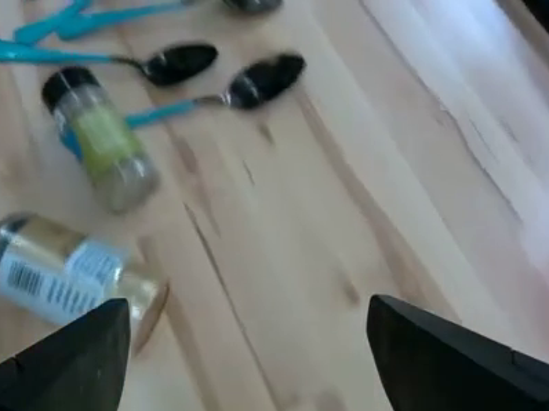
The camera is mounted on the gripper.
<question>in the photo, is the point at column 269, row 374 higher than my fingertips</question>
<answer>No.</answer>
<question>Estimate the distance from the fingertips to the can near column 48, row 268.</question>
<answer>Something like 8.1 inches.</answer>
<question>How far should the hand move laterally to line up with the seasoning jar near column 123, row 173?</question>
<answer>2.9 inches to the left.</answer>
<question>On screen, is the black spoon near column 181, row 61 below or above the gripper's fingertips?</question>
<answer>In the shot, the black spoon near column 181, row 61 is above the gripper's fingertips.</answer>
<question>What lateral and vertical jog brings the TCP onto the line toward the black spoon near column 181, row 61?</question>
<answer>Approximately 1.5 inches to the left and 2.8 inches up.</answer>
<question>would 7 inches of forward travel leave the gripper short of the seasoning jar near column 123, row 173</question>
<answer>yes</answer>
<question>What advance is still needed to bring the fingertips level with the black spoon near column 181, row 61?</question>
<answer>11.9 inches or so.</answer>
